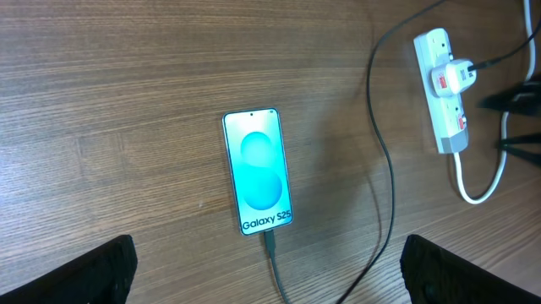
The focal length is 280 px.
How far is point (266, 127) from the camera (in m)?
0.332
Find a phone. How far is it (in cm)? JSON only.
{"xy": [252, 130], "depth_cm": 32.5}
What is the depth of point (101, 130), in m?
0.270
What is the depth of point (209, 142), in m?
0.313
